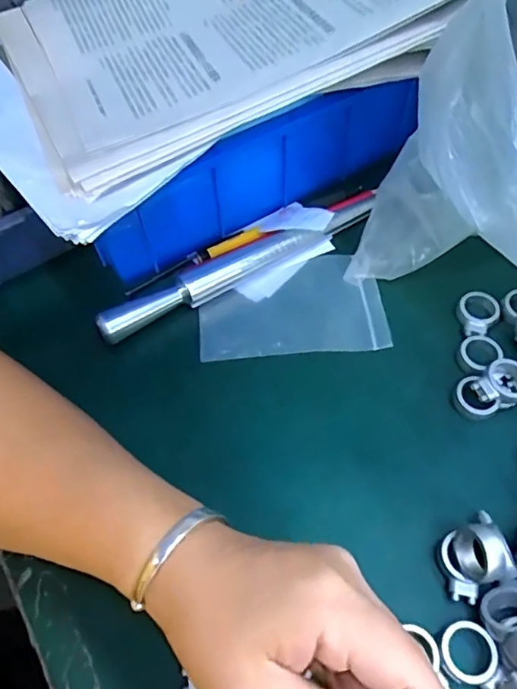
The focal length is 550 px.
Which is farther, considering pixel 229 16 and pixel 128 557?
pixel 229 16

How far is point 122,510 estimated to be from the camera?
24.3cm

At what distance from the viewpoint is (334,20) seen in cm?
33.2

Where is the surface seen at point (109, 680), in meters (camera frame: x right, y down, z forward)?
(-0.071, 0.160, 0.263)

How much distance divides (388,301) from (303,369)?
7.9cm

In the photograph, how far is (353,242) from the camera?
0.40m

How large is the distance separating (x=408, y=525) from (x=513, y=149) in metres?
0.20

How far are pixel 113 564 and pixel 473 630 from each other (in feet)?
0.56

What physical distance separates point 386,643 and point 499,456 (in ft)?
0.54

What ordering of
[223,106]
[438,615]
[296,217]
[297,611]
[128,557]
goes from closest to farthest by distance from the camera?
[297,611]
[128,557]
[438,615]
[223,106]
[296,217]

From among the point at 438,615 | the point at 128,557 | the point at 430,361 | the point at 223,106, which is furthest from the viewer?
the point at 430,361

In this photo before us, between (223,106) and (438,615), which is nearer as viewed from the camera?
(438,615)

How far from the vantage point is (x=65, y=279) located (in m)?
0.40

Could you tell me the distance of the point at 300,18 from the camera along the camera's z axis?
34.3 centimetres

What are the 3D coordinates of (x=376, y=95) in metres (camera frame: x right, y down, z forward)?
(0.080, -0.168, 0.370)

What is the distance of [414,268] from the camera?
0.37m

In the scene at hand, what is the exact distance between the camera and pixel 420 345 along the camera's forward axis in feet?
1.17

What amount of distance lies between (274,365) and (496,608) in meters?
0.18

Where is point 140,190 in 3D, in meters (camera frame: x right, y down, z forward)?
(-0.064, -0.084, 0.300)

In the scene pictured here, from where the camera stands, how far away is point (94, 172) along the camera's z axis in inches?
11.82

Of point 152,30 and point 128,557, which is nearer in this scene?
point 128,557

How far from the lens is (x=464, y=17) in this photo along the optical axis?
0.26 metres
